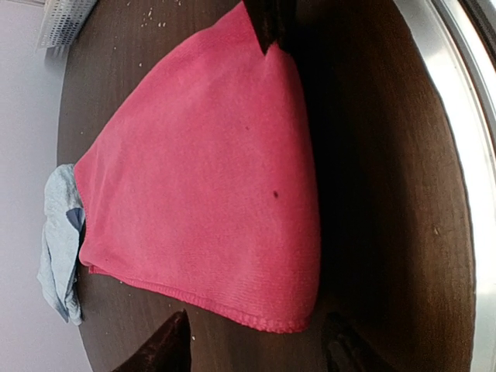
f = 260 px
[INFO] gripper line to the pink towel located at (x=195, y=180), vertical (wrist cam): Up by 0.04m
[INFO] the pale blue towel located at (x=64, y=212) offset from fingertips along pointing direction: 0.19m
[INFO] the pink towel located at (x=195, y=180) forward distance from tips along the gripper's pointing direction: 0.06m
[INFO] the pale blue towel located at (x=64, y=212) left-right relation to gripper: Left
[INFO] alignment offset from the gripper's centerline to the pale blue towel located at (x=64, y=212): Left by 0.26m, down by 0.05m
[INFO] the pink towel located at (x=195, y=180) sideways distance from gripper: Left by 0.03m
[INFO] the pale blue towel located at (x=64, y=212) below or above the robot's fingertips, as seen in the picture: Above
